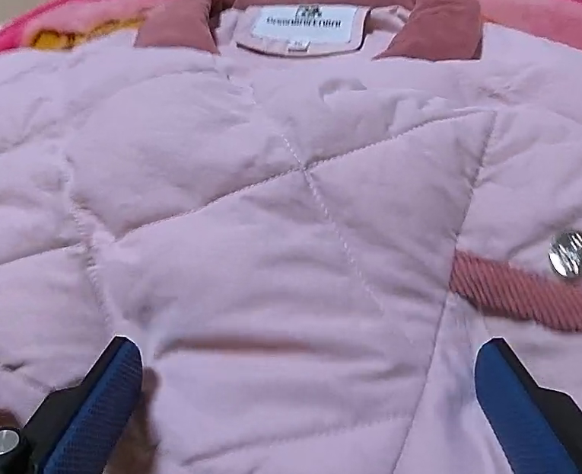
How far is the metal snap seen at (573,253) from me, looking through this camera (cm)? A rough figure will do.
around 10 cm
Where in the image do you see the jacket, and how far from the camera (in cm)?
(313,217), 12 cm
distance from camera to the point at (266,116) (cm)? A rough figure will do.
around 14 cm
